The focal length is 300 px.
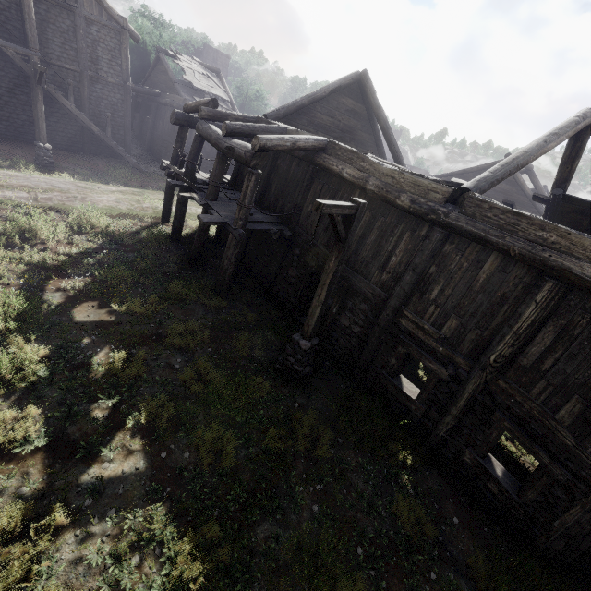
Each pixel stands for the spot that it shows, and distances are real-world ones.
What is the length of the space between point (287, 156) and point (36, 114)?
46.2ft

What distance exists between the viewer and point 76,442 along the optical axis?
16.7 feet

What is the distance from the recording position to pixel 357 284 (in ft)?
27.9

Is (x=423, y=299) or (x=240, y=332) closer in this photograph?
(x=423, y=299)

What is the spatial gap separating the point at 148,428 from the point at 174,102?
79.0ft

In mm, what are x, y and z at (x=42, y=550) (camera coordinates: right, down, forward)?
(-3285, 3309, 3830)

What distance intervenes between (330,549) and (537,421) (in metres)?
4.42

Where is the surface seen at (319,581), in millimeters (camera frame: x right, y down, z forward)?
(336, 3925, 4059)

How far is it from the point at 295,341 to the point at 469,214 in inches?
192

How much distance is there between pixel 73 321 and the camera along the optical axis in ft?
24.5

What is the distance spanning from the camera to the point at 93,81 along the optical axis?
1889 cm

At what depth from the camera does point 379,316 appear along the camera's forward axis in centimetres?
794

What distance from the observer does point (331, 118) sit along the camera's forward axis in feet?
46.9

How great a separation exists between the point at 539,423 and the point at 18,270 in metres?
13.3

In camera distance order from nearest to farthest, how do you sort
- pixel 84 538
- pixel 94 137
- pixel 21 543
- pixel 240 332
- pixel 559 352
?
pixel 21 543 < pixel 84 538 < pixel 559 352 < pixel 240 332 < pixel 94 137

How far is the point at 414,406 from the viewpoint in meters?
7.30

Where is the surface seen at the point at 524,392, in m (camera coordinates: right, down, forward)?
(4.41, 1.87, 5.68)

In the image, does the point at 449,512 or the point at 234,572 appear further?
the point at 449,512

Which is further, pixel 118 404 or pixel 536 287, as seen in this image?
pixel 118 404

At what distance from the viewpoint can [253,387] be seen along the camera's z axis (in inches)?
287

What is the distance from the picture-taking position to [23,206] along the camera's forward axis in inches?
449

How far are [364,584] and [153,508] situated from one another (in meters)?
3.37

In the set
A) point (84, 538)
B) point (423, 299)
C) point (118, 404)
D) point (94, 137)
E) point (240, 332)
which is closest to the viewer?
point (84, 538)
